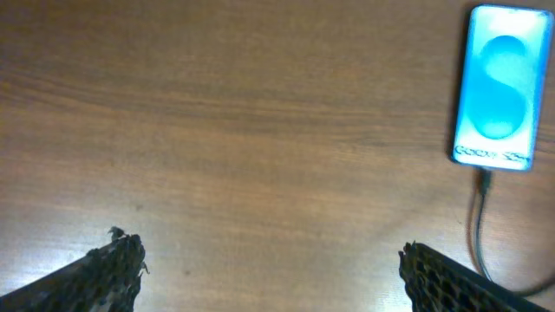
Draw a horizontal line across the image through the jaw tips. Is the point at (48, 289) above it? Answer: No
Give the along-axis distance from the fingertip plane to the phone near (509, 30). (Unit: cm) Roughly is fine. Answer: 23cm
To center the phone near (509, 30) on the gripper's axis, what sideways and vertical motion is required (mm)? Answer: Right 230mm, up 63mm
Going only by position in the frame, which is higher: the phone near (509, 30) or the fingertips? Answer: The phone near (509, 30)
